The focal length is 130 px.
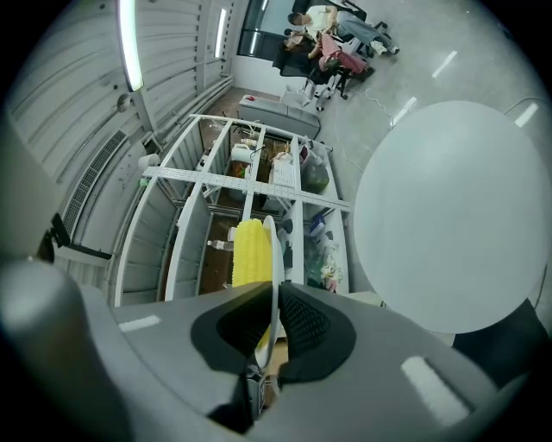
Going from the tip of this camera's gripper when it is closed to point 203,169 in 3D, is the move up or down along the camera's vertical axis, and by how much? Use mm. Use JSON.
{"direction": "up", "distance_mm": 451}

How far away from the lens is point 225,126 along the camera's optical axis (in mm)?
1197

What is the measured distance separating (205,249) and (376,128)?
6.791 ft

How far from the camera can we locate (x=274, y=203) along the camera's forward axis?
4.716 feet

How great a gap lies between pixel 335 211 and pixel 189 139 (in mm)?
1720

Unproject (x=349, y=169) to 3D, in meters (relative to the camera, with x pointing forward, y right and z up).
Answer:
(1.238, 0.767, 0.526)

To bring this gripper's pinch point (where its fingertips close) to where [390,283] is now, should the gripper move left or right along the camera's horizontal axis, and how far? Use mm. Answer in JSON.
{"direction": "right", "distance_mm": 268}

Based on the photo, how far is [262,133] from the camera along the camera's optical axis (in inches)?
50.77

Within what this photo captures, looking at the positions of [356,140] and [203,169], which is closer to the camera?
[203,169]

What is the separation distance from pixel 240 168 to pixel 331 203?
3.263ft

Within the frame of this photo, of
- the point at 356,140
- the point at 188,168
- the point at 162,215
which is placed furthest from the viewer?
the point at 188,168

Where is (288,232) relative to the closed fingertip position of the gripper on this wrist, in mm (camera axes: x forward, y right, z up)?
(985, 99, -62)

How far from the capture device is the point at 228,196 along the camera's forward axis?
1.539 meters

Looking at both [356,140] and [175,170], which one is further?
[356,140]

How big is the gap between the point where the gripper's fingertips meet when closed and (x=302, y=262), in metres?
0.832

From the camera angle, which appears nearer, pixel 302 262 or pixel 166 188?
pixel 302 262

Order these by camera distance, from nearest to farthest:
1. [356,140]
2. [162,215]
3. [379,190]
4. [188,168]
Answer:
1. [379,190]
2. [162,215]
3. [356,140]
4. [188,168]

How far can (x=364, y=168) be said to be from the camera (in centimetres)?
104.1

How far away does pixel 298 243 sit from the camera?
0.941 metres

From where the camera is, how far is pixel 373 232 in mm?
300

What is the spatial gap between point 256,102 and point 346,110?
1.411 m

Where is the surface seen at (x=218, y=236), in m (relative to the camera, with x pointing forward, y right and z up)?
(1.369, -0.655, -0.190)

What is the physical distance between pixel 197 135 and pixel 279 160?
1100mm

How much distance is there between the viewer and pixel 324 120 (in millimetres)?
1818

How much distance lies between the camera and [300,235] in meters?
0.960

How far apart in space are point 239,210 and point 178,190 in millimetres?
740

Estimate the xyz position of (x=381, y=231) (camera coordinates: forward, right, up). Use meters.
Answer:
(0.278, 0.263, -0.032)
